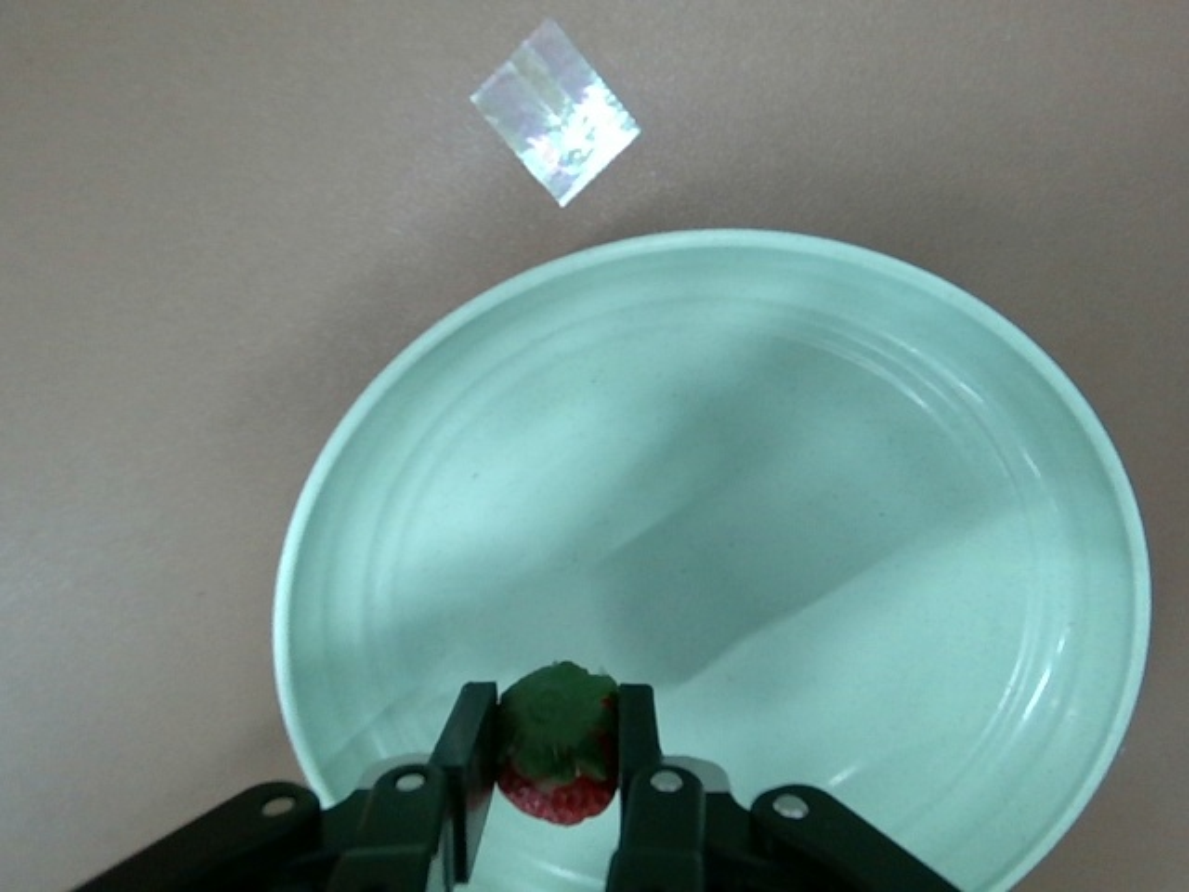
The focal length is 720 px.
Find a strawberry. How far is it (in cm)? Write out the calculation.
Pixel: (560, 751)
Edges: (558, 664), (558, 822)
Size in pixels = 822 - 664 = 158 px
Actual size ≈ 3.0 cm
Distance = focal length × actual size / size in pixels = 720 × 3.0 / 158 = 13.7 cm
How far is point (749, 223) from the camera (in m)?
0.159
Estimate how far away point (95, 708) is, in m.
0.194
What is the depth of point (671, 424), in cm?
16.5
